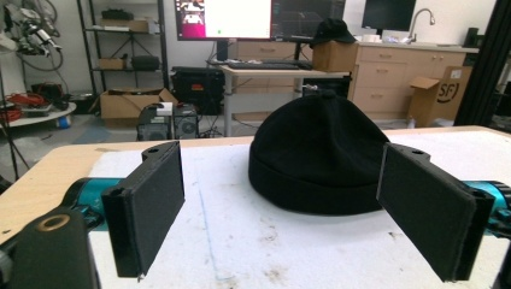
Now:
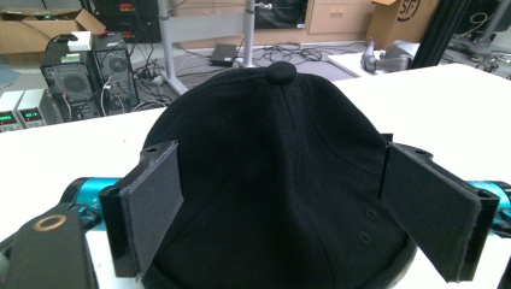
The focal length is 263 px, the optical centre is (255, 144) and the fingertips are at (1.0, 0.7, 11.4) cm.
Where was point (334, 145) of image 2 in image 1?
[357, 135]
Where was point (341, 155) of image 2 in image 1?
[361, 141]
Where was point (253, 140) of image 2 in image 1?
[315, 122]
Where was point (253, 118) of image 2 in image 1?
[315, 113]
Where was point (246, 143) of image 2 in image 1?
[311, 124]
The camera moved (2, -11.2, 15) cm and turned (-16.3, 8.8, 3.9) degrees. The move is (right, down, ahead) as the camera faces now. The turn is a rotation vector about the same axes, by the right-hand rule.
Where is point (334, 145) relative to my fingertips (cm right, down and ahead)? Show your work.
Same point in image 1: (357, 135)
Lens distortion: small
Without the rotation = (357, 135) rotated by (16.3, -8.8, -3.9) degrees = (313, 54)
Shift in y = 54 − 145 = -91 px
Pixels from centre = 54 − 144 = -90 px
Depth = (focal length × move down − pixels from centre × move ahead) ÷ shift = (263 × (-11.2) − (-90) × 15) ÷ (-91) = (-2945.6 − (-1350)) ÷ (-91) = -1595.6 ÷ (-91) = 17.5 cm
Right of the camera = (x − centre x) × depth ÷ focal length = (334 − 255) × 17.5 ÷ 263 = 5.3 cm
Down from the camera = (y − centre y) × depth ÷ focal length = (145 − 144) × 17.5 ÷ 263 = 0.1 cm
Offset = (right, down, depth) − fingertips = (5.3, 0.1, 17.5) − (1.0, 0.7, 11.4) = (4.3, -0.6, 6.1) cm
Would closing now pinch that exact spot? no
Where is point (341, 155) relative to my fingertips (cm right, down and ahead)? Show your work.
Same point in image 1: (361, 141)
Lens distortion: small
Without the rotation = (361, 141) rotated by (16.3, -8.8, -3.9) degrees = (317, 60)
Shift in y = 60 − 155 = -95 px
Pixels from centre = 60 − 144 = -84 px
Depth = (focal length × move down − pixels from centre × move ahead) ÷ shift = (263 × (-11.2) − (-84) × 15) ÷ (-95) = (-2945.6 − (-1260)) ÷ (-95) = -1685.6 ÷ (-95) = 17.7 cm
Right of the camera = (x − centre x) × depth ÷ focal length = (341 − 255) × 17.7 ÷ 263 = 5.8 cm
Down from the camera = (y − centre y) × depth ÷ focal length = (155 − 144) × 17.7 ÷ 263 = 0.7 cm
Offset = (right, down, depth) − fingertips = (5.8, 0.7, 17.7) − (1.0, 0.7, 11.4) = (4.8, 0.0, 6.3) cm
Would closing now pinch that exact spot? no
